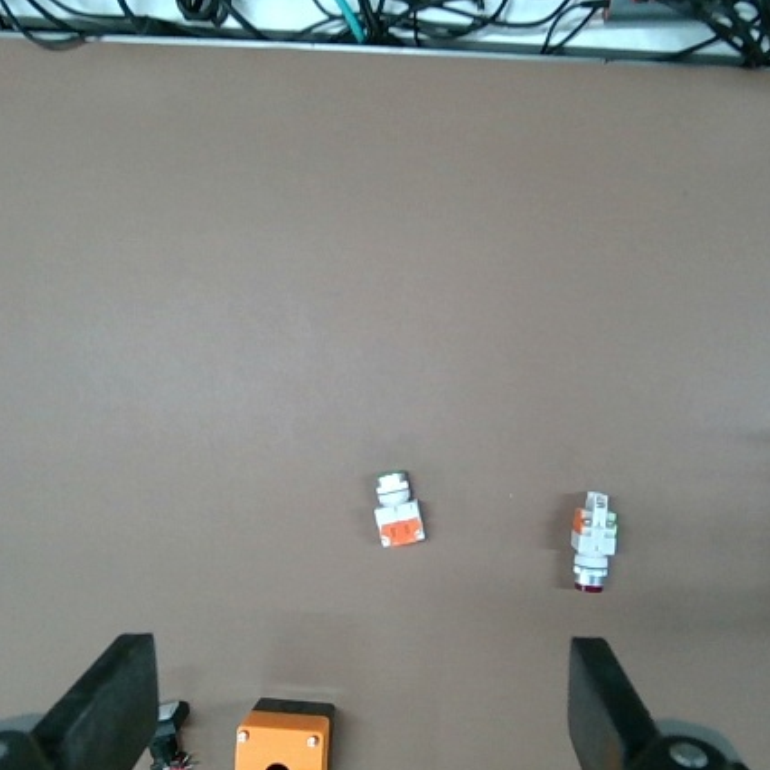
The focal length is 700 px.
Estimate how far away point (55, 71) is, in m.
0.658
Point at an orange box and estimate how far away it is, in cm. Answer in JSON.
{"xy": [286, 734], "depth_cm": 56.8}
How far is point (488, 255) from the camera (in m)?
0.631
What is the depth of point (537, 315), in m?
0.628
